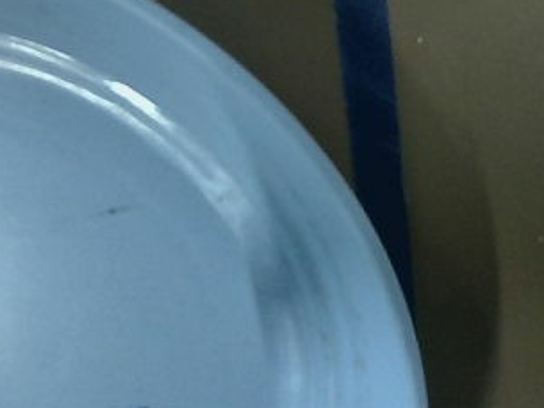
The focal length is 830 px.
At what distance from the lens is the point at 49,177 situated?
0.166m

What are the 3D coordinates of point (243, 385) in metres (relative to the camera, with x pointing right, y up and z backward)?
(-0.006, -0.038, -0.180)

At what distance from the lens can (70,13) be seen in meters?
0.143

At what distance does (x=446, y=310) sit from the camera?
17.3 cm

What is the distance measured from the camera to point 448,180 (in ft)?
0.530

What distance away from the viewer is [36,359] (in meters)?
0.183

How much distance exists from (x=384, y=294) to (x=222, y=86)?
1.86 inches

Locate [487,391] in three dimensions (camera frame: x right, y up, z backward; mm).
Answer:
(46, -40, -179)

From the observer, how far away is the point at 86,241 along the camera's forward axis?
17.1 centimetres

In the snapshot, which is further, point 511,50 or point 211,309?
point 211,309

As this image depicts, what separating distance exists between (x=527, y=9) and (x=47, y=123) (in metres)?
0.093

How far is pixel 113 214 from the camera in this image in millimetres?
168

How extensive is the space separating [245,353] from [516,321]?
57 millimetres

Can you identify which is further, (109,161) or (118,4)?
(109,161)

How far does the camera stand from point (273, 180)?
0.495 feet

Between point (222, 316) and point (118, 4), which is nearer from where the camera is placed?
point (118, 4)

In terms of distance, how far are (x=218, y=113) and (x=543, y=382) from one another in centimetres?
9.1

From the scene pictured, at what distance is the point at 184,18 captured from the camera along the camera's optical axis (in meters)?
0.154

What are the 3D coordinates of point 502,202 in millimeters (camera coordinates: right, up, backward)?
(45, 0, -162)

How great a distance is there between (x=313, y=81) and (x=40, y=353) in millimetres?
83

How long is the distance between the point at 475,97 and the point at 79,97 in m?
0.075
